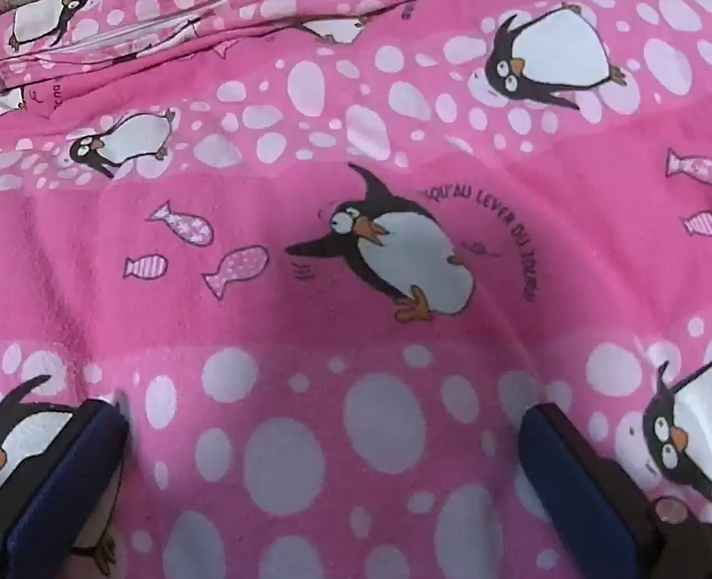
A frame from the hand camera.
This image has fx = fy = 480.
Say the depth of the spot at pixel x=53, y=65. (in millimetres) A rough figure will do.
Answer:
About 194 millimeters
Distance of the spot at pixel x=254, y=215 from the lens (millimetres)? A rough figure will do.
Answer:
About 144 millimeters
Estimate, in the real 3D scene, the distance from the spot at pixel x=254, y=215 to the spot at pixel x=377, y=153. (in millimetres) A rough figure will do.
Answer:
About 48 millimeters
How far would I have to move to get from the spot at pixel x=388, y=262 to the spot at pixel x=146, y=293 in a straight line (millimetres)? A rough figure will do.
Answer:
About 67 millimeters
From the camera, how far is the spot at pixel x=377, y=153 (millimetres)? A rough figure will do.
Answer:
About 161 millimeters
what is distance of the spot at pixel x=314, y=193 to the camera
(in millimetres) A rough figure will do.
Answer:
About 150 millimeters
